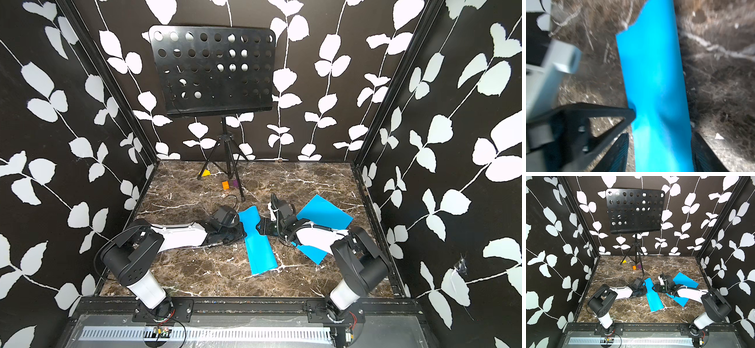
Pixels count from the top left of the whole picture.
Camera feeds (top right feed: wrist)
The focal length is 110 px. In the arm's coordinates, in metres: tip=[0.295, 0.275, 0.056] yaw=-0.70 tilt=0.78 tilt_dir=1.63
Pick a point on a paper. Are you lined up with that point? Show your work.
Paper: pixel (655, 73)
Where the gripper would land if lowered vertically: (676, 124)
Offset right in the picture: about -0.024 m
Offset up in the picture: about 0.052 m
Picture right, in the arm's axes = (cos(yaw), sin(yaw)) = (cos(-0.70), sin(-0.70)) = (0.765, -0.644)
Picture up, in the arm's axes = (-sin(yaw), cos(yaw)) = (0.644, 0.765)
Move = offset right * picture right + offset up * picture up = -0.024 * (0.765, -0.644) + 0.052 * (0.644, 0.765) = (0.015, 0.055) m
Goal = tip + move = (0.295, 0.275) + (0.015, 0.055) = (0.310, 0.330) m
Length of the move = sqrt(0.015^2 + 0.055^2) = 0.057 m
Lined up (within 0.02 m)? 0.057 >= 0.02, so no
